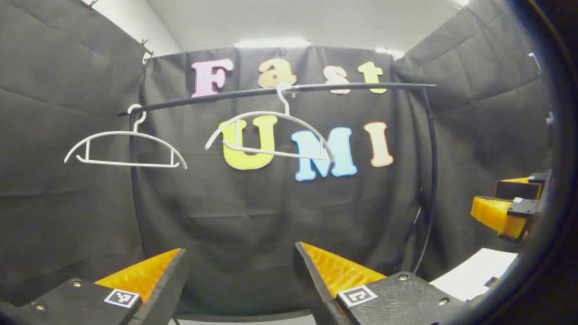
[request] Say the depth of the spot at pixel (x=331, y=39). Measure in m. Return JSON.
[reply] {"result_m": 2.642}
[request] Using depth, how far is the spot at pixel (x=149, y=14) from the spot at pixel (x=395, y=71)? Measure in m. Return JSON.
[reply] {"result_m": 2.926}
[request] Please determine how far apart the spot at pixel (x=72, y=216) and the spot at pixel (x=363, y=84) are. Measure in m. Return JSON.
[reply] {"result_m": 1.165}
